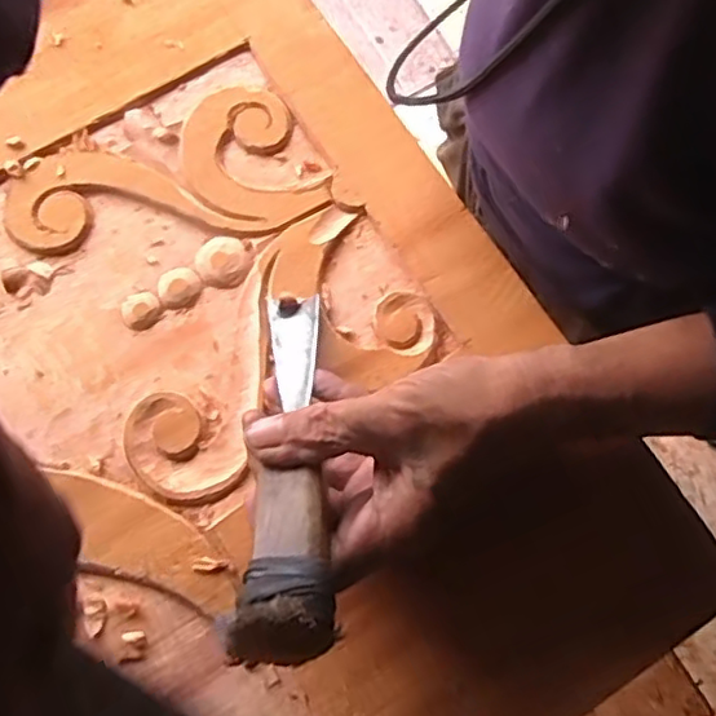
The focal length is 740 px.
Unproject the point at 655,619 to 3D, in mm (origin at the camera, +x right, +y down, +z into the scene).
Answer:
(144, 127, 360)

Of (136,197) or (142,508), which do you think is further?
(136,197)

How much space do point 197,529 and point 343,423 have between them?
0.11 m

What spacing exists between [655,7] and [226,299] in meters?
0.25

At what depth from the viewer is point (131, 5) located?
0.45m

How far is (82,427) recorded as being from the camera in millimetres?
387

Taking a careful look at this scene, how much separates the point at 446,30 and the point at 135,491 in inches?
52.11

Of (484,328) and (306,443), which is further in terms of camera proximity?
(484,328)

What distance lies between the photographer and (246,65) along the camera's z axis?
1.449 ft

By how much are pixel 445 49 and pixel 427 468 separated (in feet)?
4.48

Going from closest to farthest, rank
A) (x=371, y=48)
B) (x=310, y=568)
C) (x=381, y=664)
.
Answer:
(x=310, y=568)
(x=381, y=664)
(x=371, y=48)

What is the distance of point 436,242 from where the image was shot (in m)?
0.41

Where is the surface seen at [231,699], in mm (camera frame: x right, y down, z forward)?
(-61, 164, 356)

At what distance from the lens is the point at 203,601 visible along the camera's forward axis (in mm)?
363

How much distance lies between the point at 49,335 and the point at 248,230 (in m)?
0.12

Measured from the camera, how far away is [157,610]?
1.200 ft

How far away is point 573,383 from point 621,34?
137 mm

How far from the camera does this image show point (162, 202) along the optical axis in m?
0.42

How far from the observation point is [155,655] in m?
0.36

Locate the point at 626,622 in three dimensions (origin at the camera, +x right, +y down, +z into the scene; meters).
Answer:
(0.130, 0.129, 0.361)

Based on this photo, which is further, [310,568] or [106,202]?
[106,202]

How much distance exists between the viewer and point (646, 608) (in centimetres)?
36.2

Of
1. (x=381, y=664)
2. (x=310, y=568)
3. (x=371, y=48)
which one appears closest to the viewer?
(x=310, y=568)
